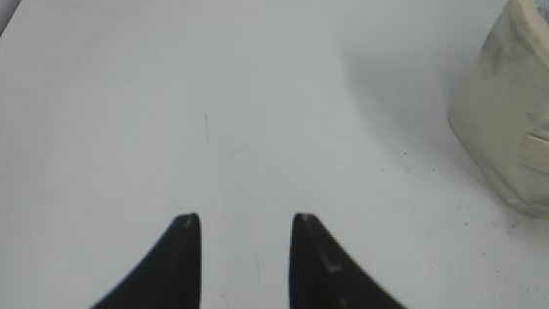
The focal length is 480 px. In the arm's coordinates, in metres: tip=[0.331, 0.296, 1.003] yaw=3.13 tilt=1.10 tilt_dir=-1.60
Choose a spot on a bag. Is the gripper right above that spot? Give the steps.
Bag: pixel (509, 96)
Spot straight below the gripper: below the picture
Error right in the picture ~ 0.216 m
Error up in the picture ~ 0.212 m
Picture right, in the arm's axes = (cos(yaw), sin(yaw)) = (cos(3.13), sin(3.13)) = (-1.000, 0.012)
Picture up, in the arm's axes = (-sin(yaw), cos(yaw)) = (-0.012, -1.000)
Move = error right * picture right + error up * picture up = 0.216 * (-1.000, 0.012) + 0.212 * (-0.012, -1.000) = (-0.219, -0.209) m
Target = tip + move = (0.331, 0.296) + (-0.219, -0.209) = (0.112, 0.087) m
Distance to move = sqrt((-0.219)**2 + (-0.209)**2) = 0.303 m
Lined up (within 0.02 m)? 0.303 >= 0.02, so no
